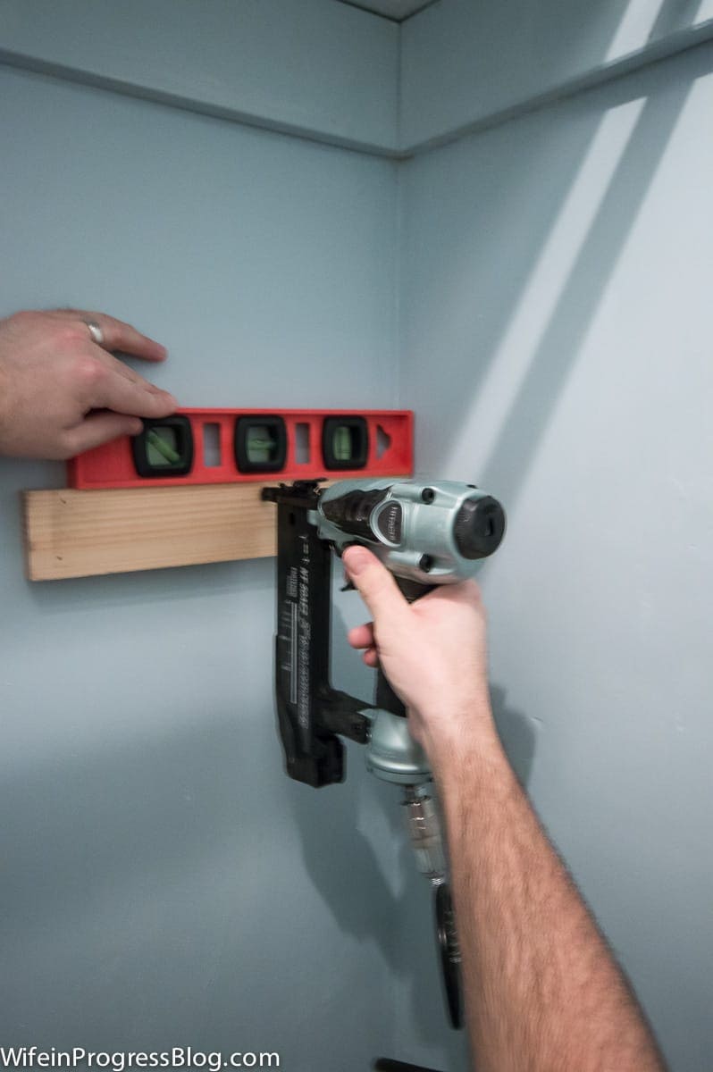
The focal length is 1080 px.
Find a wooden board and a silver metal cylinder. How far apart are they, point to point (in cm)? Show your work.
Wooden board: pixel (143, 529), depth ≈ 66.6 cm
Silver metal cylinder: pixel (425, 835), depth ≈ 64.5 cm
Difference in the image plane ≈ 25.3 cm
Depth difference = 66.6 − 64.5 = 2.1 cm
Distance = √(difference in the image plane² + depth difference²) = √(25.3² + 2.1²) = 25.4 cm
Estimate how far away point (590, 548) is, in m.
0.66
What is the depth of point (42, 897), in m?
0.67
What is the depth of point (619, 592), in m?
0.65
